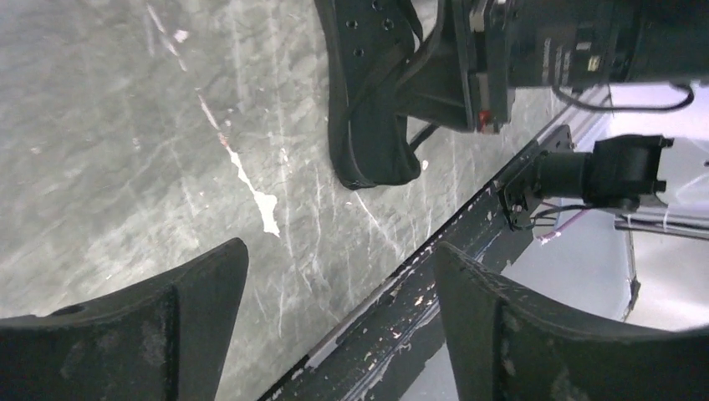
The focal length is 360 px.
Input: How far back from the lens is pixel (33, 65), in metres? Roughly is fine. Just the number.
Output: 0.19
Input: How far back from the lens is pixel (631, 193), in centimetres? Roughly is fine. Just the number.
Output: 39
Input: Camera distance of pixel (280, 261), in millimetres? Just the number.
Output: 284
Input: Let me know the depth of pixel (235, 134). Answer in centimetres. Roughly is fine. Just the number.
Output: 25
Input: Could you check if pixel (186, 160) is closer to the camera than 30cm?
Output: Yes
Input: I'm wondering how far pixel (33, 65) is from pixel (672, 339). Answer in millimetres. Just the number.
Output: 268
